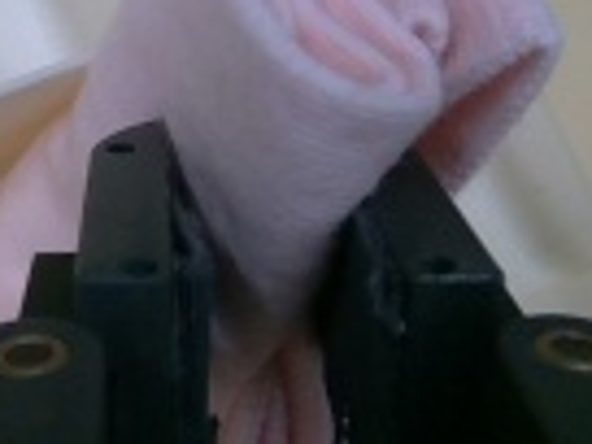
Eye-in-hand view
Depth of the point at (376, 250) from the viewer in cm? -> 8.3
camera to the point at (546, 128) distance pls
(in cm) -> 18.7
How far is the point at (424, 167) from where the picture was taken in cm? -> 9.5
